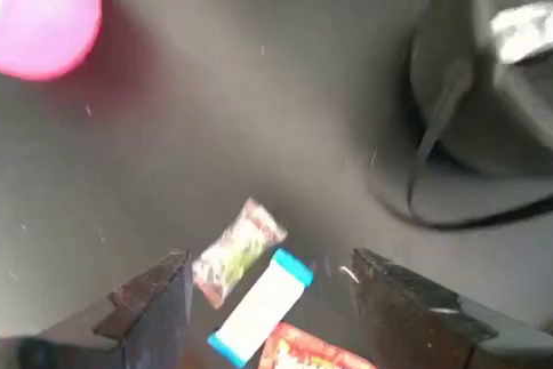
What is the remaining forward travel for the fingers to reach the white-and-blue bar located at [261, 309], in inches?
5.4 inches
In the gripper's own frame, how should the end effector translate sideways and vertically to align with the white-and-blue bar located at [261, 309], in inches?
right by 0.2 inches, down by 4.6 inches
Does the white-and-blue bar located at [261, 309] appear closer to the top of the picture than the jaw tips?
no
